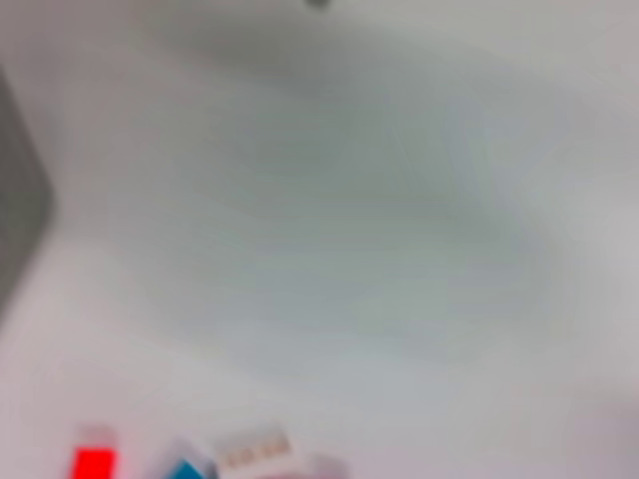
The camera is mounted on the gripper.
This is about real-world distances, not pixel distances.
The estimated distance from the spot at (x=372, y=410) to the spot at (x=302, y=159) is 137 mm.
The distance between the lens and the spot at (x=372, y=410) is 278 mm.
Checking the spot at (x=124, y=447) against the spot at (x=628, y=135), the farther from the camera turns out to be the spot at (x=628, y=135).
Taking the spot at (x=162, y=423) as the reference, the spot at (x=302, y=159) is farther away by 65 mm.
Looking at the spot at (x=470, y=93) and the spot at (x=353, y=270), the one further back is the spot at (x=470, y=93).
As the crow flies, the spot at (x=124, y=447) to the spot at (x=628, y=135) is 321 mm.
